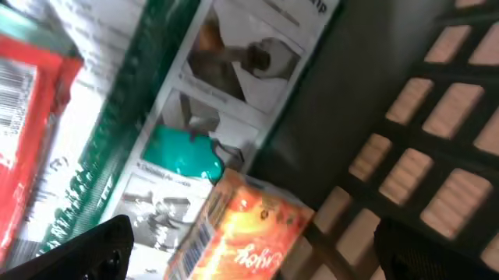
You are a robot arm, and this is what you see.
**From the wrist camera's view, if the gripper slides right, is it moving away from or toward the red packet at pixel (31, 133)?**
Away from.

**Pulling the red packet at pixel (31, 133) to centre it in the picture: is the leading edge its left or right side?**
Right.

